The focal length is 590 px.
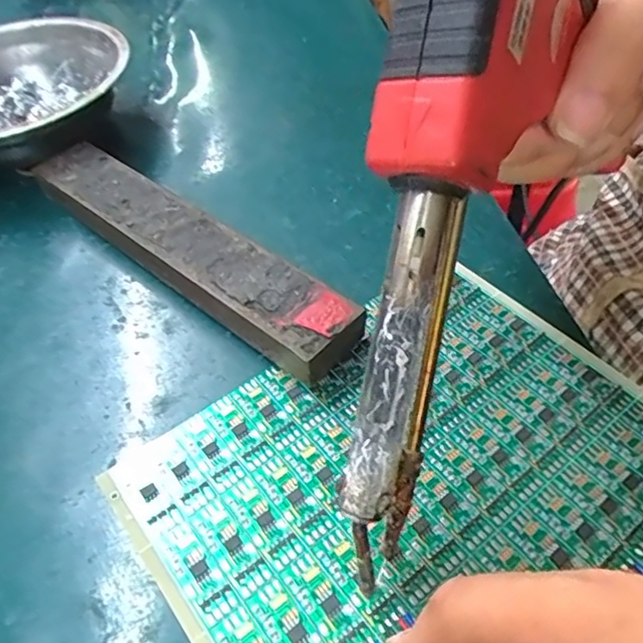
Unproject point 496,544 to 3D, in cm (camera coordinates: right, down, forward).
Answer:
(5.3, 6.7, 17.8)

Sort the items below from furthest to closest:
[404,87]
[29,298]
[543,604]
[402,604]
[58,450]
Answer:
1. [29,298]
2. [58,450]
3. [402,604]
4. [404,87]
5. [543,604]

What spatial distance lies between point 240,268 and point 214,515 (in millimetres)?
95

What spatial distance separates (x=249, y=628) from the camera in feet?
0.548

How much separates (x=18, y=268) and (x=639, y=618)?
27.0cm

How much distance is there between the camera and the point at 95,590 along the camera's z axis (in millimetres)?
177

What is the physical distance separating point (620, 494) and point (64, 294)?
0.749ft

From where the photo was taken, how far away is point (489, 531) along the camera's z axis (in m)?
0.181

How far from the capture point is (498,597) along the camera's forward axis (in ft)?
0.410

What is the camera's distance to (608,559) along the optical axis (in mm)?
174

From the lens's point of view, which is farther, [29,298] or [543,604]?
[29,298]

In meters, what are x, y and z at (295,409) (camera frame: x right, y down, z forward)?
(-0.010, 0.032, 0.214)

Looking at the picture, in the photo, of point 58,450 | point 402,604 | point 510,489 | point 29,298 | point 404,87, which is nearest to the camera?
point 404,87

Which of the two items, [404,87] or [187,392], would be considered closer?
[404,87]

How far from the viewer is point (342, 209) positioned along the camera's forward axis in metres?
0.288

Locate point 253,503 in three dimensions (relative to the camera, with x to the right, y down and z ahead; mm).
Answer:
(-22, 59, 191)

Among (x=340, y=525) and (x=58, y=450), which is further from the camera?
(x=58, y=450)

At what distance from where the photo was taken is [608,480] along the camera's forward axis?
0.189 metres

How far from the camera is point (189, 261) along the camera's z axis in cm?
24.1

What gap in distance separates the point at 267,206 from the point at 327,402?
0.117 m

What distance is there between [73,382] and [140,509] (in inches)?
2.52

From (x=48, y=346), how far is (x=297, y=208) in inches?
5.03

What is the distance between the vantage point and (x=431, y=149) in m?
0.134
